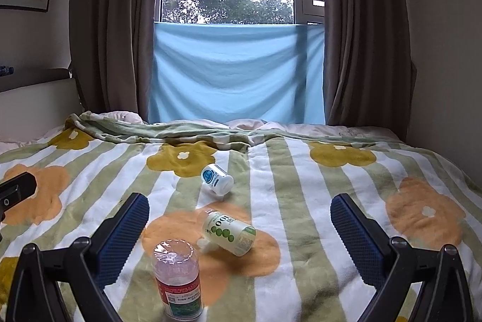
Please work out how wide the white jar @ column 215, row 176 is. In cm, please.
The white jar @ column 215, row 176 has a width of 5.7 centimetres.
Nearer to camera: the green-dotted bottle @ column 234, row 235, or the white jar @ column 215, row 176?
In the depth comparison of the green-dotted bottle @ column 234, row 235 and the white jar @ column 215, row 176, the closer one is the green-dotted bottle.
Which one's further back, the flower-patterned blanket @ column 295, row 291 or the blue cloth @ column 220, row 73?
Of the flower-patterned blanket and the blue cloth @ column 220, row 73, the one farther from the camera is the blue cloth.
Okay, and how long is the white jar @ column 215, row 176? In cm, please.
The longest visible dimension of the white jar @ column 215, row 176 is 9.1 centimetres.
